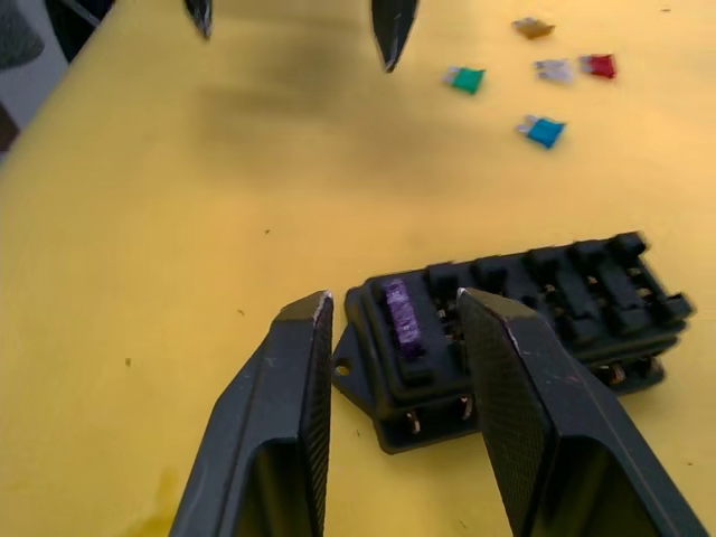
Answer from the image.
distance camera the purple fuse located at x=401, y=317 ~12.5 centimetres
distance camera the point at x=257, y=246 ~16.2 centimetres
distance camera the point at x=469, y=339 ~9.7 centimetres
distance camera the point at x=396, y=35 ~16.5 centimetres
distance camera the point at x=91, y=503 ~11.6 centimetres
distance camera the point at x=361, y=392 ~12.7 centimetres
So how far is the point at x=396, y=35 from the purple fuse located at x=401, y=317? ~10.9 centimetres
